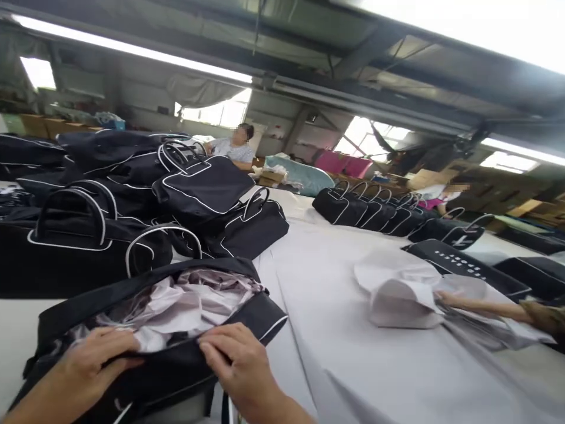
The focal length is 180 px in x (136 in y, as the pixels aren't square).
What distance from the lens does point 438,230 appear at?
1.737 meters

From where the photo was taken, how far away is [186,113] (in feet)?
19.200

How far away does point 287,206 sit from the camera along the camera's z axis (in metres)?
1.770

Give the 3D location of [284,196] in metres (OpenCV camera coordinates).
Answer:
(0.010, -0.233, 2.035)

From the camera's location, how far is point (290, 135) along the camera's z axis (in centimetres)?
764.1

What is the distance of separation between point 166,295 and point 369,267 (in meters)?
0.978

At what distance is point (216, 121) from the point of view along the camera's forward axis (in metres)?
6.183

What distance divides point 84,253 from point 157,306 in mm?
453

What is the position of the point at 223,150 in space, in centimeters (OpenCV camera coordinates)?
(-51.6, -72.3, 154.5)

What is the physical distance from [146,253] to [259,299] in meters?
0.349

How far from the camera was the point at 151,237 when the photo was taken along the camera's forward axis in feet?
2.015

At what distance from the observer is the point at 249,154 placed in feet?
5.706

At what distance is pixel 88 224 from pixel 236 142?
4.961 feet

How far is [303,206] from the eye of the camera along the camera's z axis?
5.933 feet

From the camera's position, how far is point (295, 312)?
65.9cm

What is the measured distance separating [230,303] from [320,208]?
1.467 metres

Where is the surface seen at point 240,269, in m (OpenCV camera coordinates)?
(-0.100, 0.178, 0.423)

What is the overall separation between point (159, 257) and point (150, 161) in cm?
49.2
